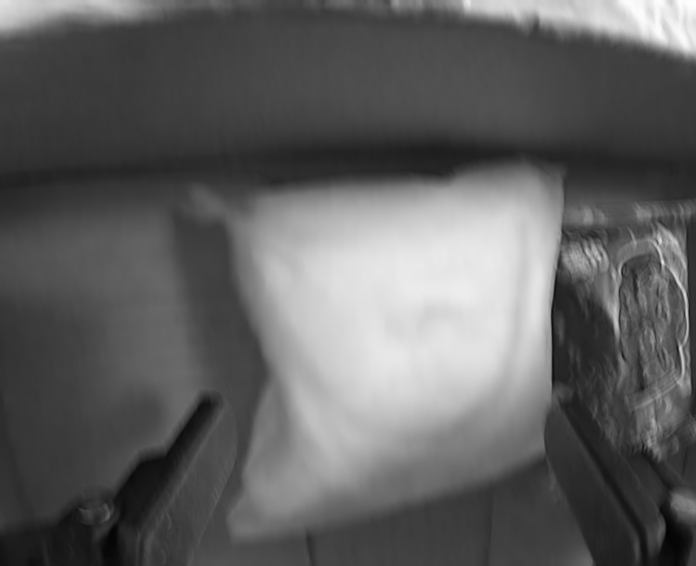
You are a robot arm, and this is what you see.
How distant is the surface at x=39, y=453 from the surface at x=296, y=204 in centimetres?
12.6
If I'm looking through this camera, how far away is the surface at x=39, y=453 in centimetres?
14.7
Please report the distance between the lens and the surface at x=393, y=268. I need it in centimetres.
13.0
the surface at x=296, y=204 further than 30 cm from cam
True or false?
False
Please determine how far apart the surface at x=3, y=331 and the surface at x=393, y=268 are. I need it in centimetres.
12.9
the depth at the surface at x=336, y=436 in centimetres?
13.0
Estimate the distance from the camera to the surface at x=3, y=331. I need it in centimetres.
14.1
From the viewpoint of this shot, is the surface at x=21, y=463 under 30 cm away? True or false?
True
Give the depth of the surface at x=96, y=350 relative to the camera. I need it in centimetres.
14.7
